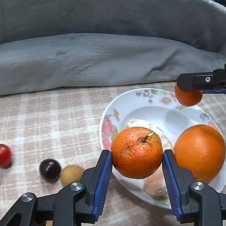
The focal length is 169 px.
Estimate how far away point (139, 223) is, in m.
0.15
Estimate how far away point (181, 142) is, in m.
0.18
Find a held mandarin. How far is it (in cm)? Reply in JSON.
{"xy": [137, 152], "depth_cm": 11.0}
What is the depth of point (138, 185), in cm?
15.3
